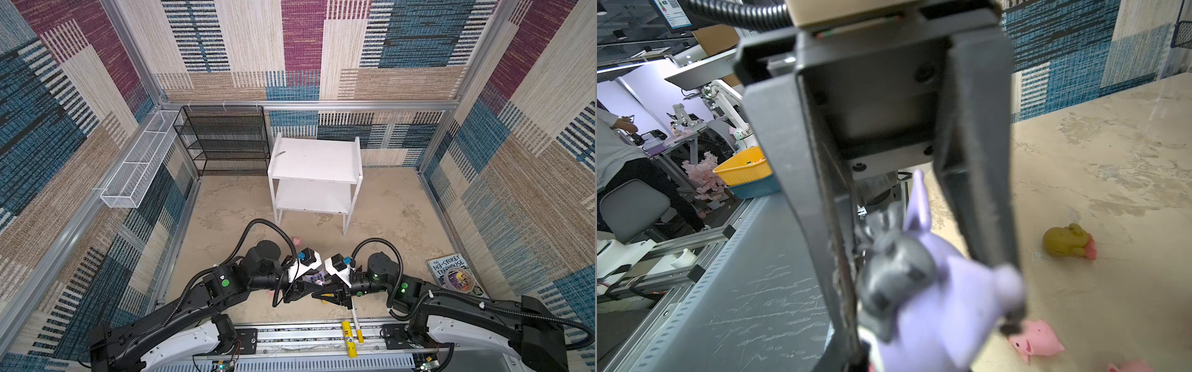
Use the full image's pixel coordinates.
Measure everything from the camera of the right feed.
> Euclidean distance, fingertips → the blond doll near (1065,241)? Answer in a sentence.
Measured from the fingertips, the blond doll near (1065,241) is 0.284 metres away.
